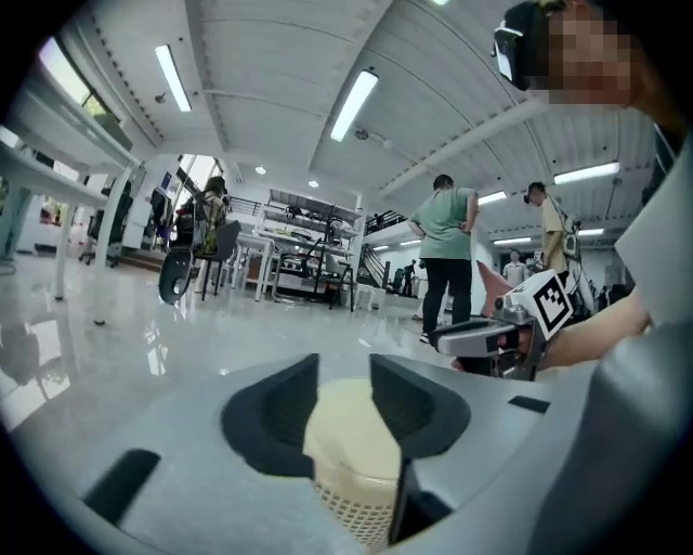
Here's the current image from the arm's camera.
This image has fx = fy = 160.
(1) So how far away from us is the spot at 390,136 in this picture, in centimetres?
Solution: 221.0 centimetres.
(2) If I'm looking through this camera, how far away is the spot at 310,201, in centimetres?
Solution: 298.7 centimetres.
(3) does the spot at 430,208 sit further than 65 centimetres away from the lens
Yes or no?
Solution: Yes.
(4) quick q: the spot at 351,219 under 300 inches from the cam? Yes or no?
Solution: Yes.
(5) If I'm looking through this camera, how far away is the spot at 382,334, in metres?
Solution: 1.461 metres.
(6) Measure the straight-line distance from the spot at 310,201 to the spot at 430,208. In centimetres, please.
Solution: 229.6 centimetres.
